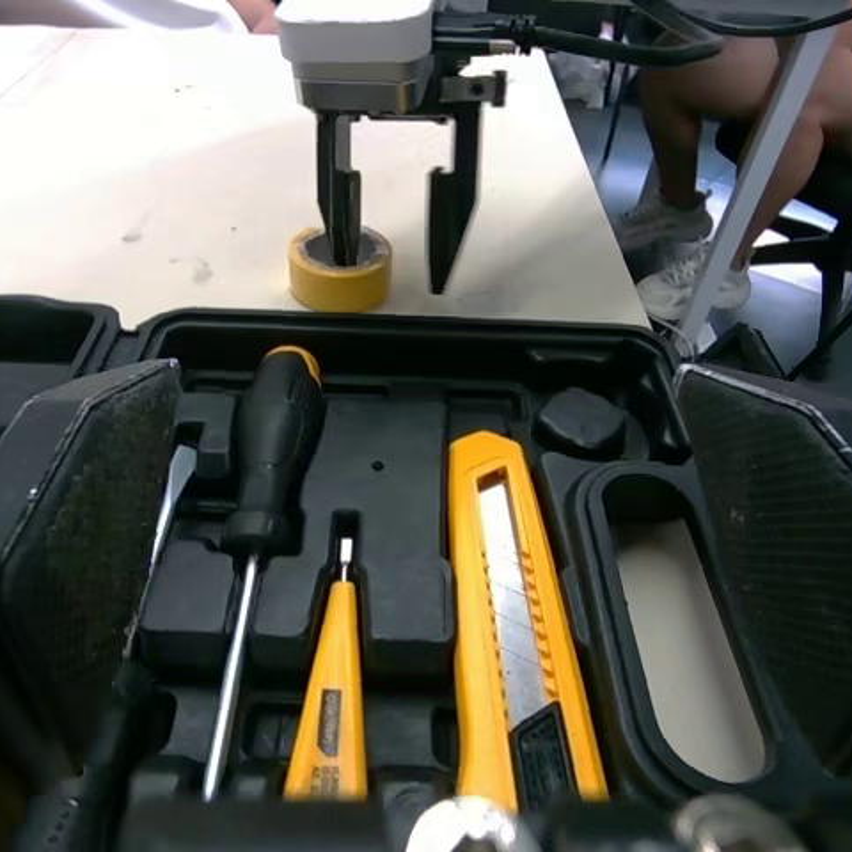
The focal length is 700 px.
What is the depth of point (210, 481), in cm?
21.6
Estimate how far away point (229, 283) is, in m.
0.338
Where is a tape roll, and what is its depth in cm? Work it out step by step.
Pixel: (322, 284)
Opposite edges: (290, 270), (389, 270)
Size in the image = 389 - 290 = 99 px
Physical size ≈ 4.5 cm
Depth = focal length · physical size / size in the image = 700 · 4.5 / 99 = 31.8 cm
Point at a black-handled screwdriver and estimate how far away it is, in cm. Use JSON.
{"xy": [283, 403], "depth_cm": 22.7}
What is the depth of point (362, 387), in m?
0.257
